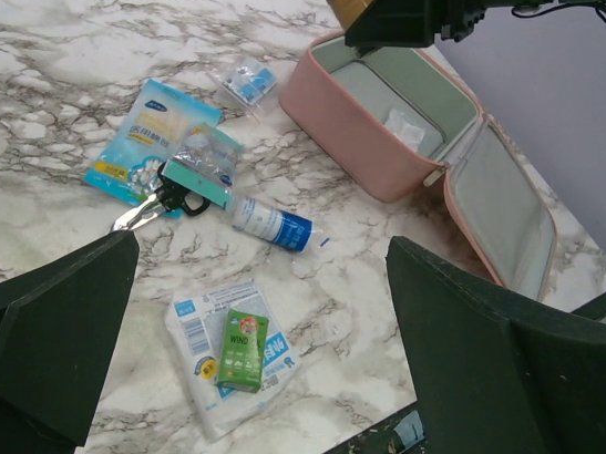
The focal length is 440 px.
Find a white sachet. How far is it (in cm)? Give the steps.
Location: (199, 351)
Endpoints: (213, 290), (259, 412)
Size in the image = √((259 − 213)² + (412 − 290)²) = 130 px
Real size ≈ 10.4 cm
Distance from the camera = focal length × real size ÷ size in the image = 440 × 10.4 ÷ 130 = 35.2 cm
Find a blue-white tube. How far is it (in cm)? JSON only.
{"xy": [270, 223], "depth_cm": 43.4}
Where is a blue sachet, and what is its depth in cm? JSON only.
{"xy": [149, 133], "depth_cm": 45.1}
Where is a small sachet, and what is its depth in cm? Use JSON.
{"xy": [248, 83], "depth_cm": 58.0}
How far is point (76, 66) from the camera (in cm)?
48.7
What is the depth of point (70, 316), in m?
0.10
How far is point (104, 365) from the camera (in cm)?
12.3
